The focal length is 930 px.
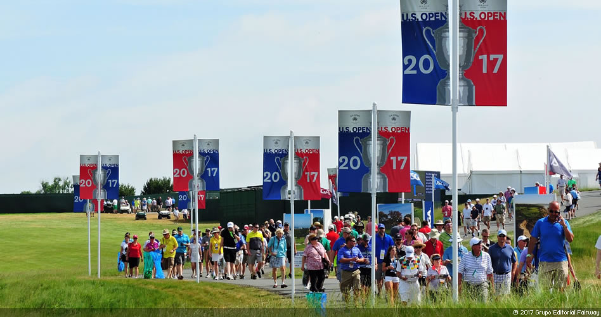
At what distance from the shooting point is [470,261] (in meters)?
16.9

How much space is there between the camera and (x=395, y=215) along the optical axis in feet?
102

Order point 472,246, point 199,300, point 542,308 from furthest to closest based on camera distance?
point 199,300, point 472,246, point 542,308

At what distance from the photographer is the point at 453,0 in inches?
619

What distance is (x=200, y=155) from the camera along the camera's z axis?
30.7 meters

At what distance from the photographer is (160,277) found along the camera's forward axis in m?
31.8

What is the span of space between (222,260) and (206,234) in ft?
3.53

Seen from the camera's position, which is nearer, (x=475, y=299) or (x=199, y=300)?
(x=475, y=299)

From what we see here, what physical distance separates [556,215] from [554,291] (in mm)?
1561

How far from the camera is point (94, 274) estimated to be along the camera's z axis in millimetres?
37250

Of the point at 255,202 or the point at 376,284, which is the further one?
the point at 255,202

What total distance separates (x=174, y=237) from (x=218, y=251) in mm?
1834

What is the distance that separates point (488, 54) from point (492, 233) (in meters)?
29.1

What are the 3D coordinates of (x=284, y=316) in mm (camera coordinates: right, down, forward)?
(-273, 2785, 16438)

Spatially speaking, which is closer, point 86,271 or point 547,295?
point 547,295

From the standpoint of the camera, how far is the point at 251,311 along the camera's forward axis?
17.8 meters

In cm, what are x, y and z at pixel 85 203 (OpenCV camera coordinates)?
(-893, 189, 3884)

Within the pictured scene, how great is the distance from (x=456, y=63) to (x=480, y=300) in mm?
3940

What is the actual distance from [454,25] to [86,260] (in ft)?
131

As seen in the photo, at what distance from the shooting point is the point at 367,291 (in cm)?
1959

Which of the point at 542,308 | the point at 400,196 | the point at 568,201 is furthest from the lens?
the point at 400,196

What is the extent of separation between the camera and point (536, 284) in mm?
15570

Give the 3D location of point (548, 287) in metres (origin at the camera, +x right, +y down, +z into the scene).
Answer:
(4.08, 2.12, 15.37)
